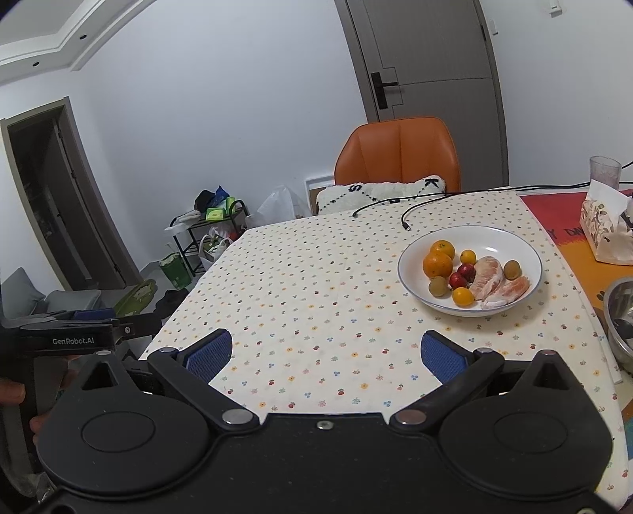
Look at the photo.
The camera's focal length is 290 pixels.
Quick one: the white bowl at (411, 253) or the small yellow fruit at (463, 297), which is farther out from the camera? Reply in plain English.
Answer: The farther one is the white bowl.
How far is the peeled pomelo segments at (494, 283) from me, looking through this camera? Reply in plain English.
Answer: The peeled pomelo segments at (494, 283) sits about 345 mm away.
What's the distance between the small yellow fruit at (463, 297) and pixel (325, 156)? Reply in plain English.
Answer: That's roughly 1705 mm.
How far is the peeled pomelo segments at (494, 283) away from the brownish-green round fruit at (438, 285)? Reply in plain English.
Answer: Just about 78 mm.
